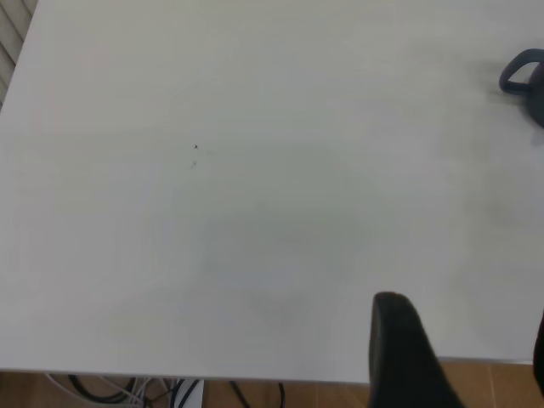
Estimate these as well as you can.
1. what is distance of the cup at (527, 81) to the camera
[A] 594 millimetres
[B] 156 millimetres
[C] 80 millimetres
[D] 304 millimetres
[A] 594 millimetres
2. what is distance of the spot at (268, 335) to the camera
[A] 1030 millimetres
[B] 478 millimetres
[B] 478 millimetres
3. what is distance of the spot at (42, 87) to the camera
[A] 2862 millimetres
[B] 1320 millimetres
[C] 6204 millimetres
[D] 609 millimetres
[D] 609 millimetres
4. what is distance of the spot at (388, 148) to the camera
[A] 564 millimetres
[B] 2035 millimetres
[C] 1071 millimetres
[A] 564 millimetres
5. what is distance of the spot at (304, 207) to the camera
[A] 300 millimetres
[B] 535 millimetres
[B] 535 millimetres
